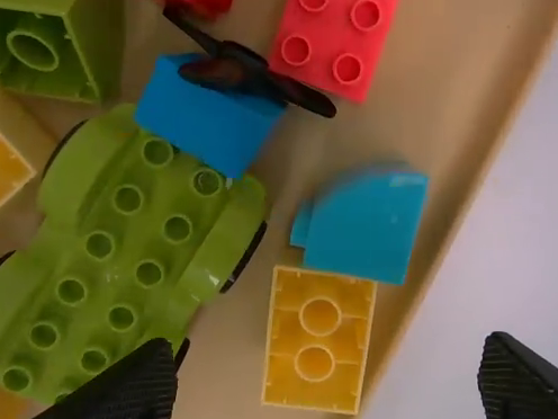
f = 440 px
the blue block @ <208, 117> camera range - 11.5cm.
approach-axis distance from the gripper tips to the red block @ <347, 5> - 7.4cm.
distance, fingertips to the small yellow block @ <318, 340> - 4.7cm.
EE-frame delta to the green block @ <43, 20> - 7.7cm left, 6.4cm up and 5.7cm forward.
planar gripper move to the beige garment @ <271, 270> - Not visible.
